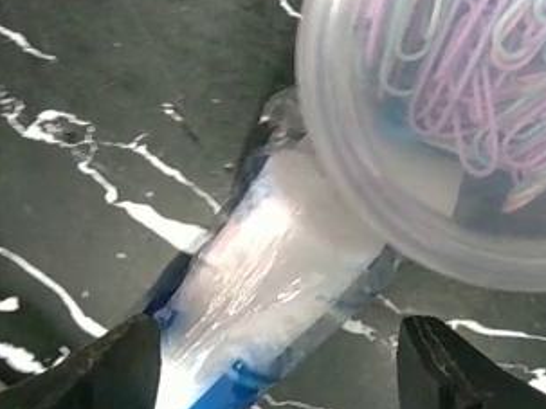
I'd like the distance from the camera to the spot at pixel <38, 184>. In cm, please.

About 17.9 centimeters.

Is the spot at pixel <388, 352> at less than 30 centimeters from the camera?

yes

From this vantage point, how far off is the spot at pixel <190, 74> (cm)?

The depth is 15.5 centimeters.

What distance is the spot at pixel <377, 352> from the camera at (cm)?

The spot at pixel <377, 352> sits about 17.5 centimeters away.

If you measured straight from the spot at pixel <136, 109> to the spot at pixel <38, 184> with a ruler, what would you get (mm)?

36 millimeters

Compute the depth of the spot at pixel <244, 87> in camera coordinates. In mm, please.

Maybe 153 millimeters.

